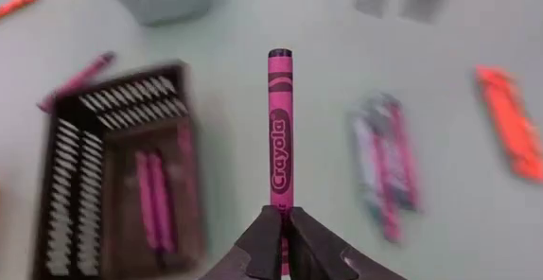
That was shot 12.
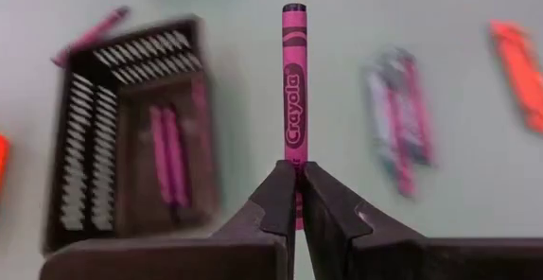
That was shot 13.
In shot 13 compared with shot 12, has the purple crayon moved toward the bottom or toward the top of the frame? toward the top
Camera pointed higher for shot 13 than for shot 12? no
